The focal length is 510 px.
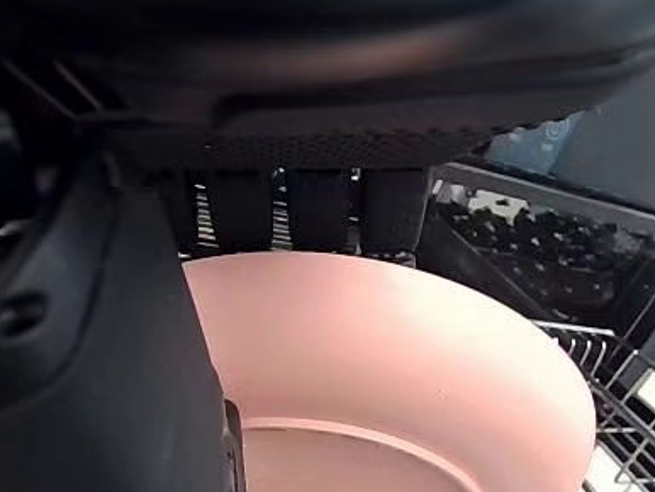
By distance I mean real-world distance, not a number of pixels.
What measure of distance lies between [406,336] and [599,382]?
1.557 ft

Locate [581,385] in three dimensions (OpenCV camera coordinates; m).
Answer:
(0.072, 0.040, 0.149)

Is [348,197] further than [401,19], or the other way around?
[348,197]

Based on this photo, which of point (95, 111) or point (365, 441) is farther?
point (365, 441)

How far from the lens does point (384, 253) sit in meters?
0.14

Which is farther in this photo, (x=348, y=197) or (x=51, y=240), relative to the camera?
(x=348, y=197)

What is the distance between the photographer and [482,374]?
0.385ft

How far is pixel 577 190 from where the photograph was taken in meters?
0.40

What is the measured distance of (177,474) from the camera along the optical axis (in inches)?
2.90

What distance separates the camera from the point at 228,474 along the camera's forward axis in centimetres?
9.6

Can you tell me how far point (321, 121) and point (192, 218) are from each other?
73mm

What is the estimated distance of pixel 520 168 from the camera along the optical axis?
366mm

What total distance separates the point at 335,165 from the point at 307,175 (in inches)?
1.22

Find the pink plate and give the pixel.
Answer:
[401, 418]

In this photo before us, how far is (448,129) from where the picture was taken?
0.07 meters

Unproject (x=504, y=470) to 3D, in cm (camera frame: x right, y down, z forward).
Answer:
(4.5, 5.8, 13.5)

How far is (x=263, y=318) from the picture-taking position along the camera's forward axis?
11.6cm

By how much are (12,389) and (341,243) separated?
0.09m
